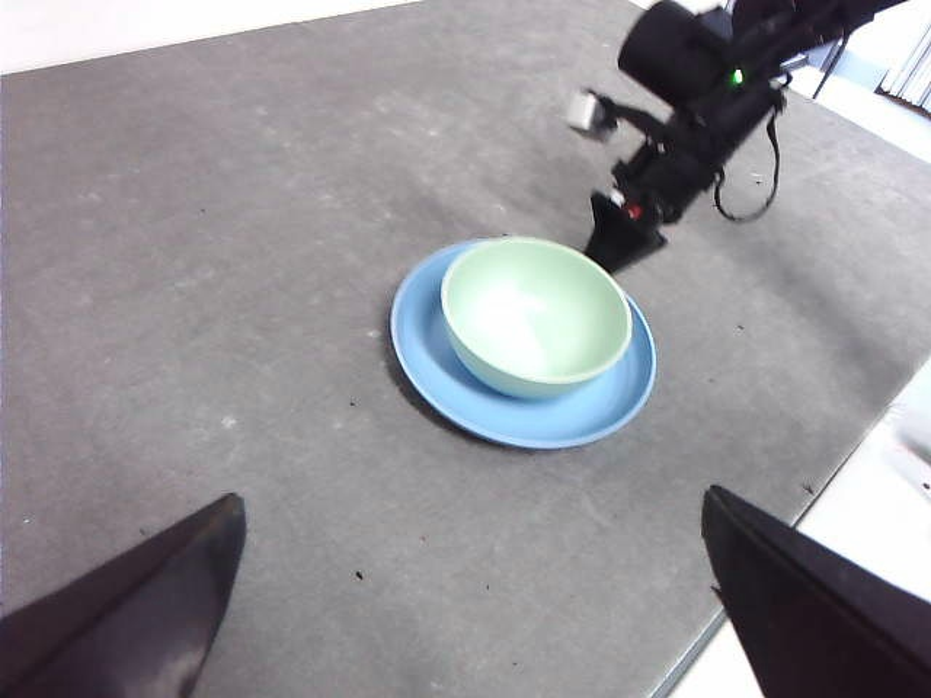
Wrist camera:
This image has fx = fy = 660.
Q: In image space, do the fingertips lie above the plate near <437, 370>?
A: No.
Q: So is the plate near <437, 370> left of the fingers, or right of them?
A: Left.
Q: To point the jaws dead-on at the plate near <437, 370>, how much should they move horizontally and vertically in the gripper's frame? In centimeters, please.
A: 3.0 cm left, 11.2 cm down.
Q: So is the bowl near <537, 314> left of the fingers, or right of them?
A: Right.
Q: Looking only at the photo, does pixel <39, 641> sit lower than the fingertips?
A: Yes.
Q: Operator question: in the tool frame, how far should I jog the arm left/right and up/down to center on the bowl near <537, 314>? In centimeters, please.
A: 4.8 cm right, 8.9 cm down.
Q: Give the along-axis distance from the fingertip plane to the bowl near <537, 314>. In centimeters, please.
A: 40.4 cm.
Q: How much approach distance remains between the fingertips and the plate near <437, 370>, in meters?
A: 0.341 m.
